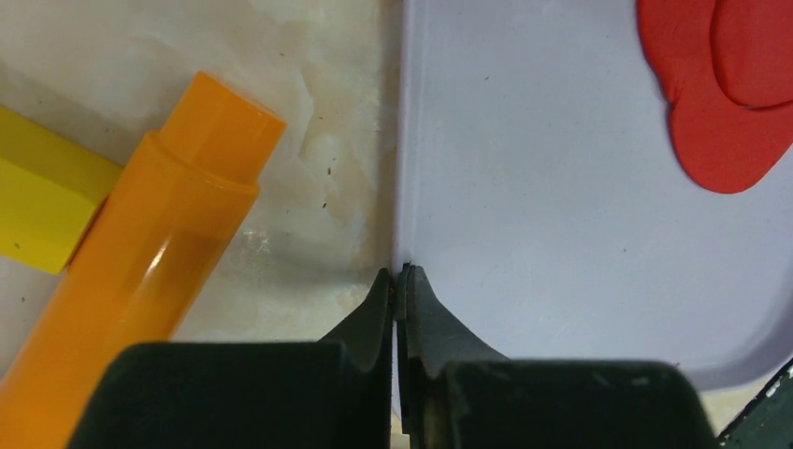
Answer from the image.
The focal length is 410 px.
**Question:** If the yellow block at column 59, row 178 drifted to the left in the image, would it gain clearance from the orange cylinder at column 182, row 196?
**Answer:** yes

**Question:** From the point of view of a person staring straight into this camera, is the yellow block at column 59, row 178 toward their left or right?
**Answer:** right

